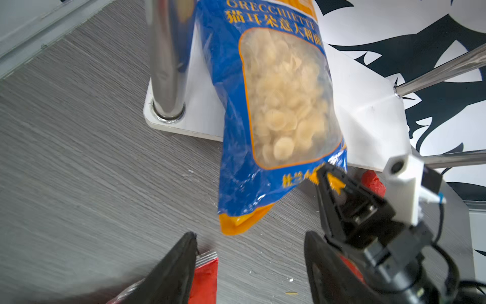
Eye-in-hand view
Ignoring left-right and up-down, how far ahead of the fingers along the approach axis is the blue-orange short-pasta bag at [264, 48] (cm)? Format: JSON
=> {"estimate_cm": 12.3}
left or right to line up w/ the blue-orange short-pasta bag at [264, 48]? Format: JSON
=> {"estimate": "right"}
